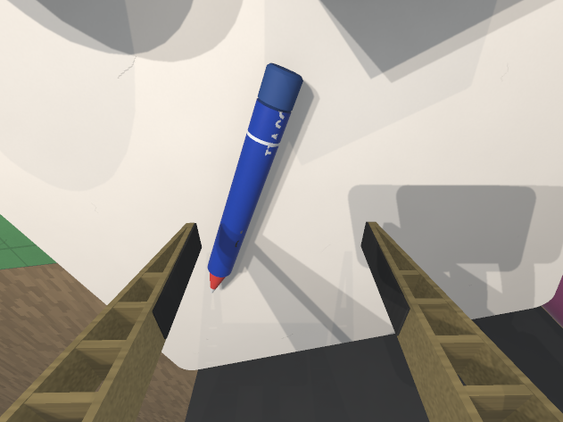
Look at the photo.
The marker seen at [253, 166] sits 99 millimeters from the camera.
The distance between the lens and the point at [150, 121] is 103 millimeters.
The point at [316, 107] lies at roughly 100 millimeters from the camera.
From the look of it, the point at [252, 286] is 157 millimeters from the camera.
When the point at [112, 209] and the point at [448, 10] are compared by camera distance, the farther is the point at [112, 209].
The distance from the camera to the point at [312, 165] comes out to 113 millimeters.
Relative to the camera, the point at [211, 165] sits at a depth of 113 millimeters.
